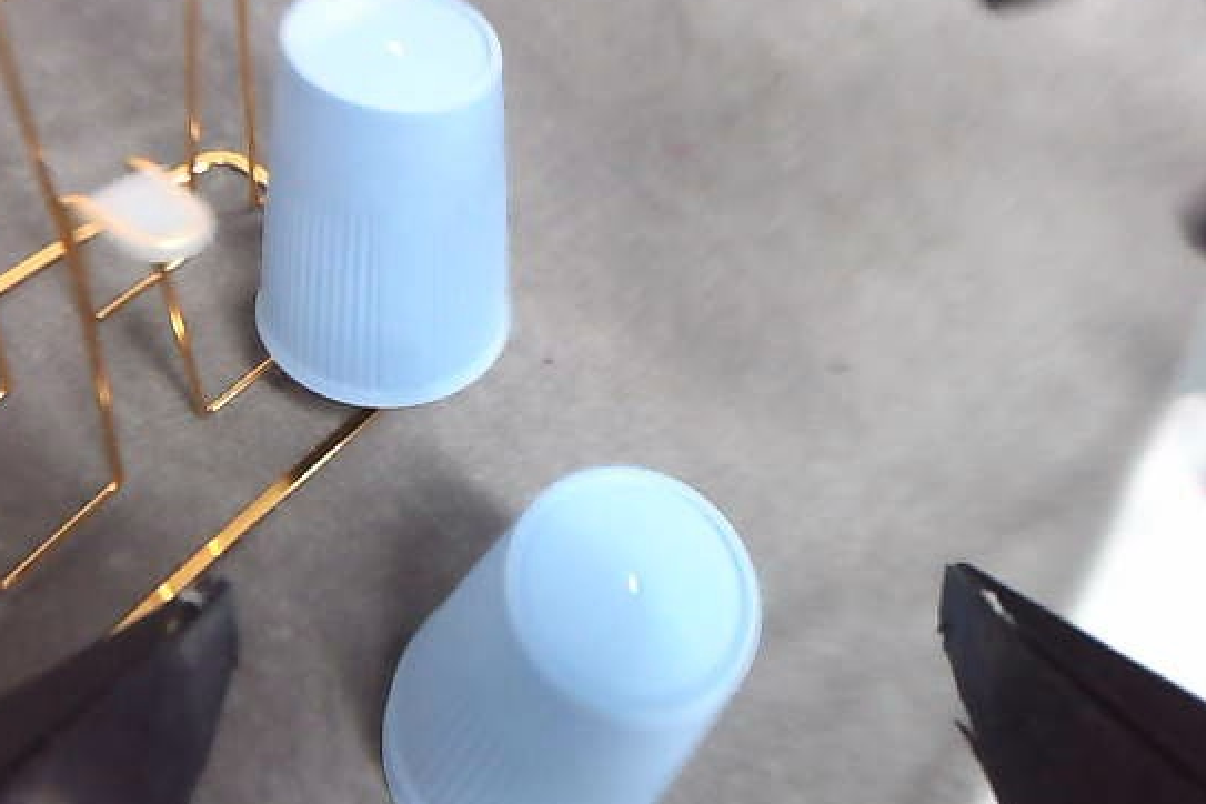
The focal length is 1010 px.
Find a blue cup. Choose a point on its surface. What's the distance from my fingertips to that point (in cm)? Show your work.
Where the fingertips would meet: at (600, 601), depth: about 12.3 cm
Blue cup: at (385, 307), depth: about 29.4 cm
Ahead = object depth - fingertip depth = 29.4 - 12.3 = 17.1 cm
Right of the fingertips: about -6.1 cm
Down from the fingertips: about -4.5 cm
Straight-line distance = sqrt(ahead^2 + right^2 + down^2) = sqrt(17.1^2 + (-6.1)^2 + (-4.5)^2) = 18.7 cm
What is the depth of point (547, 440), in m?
0.38
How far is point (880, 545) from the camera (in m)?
0.39
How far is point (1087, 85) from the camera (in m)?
0.62
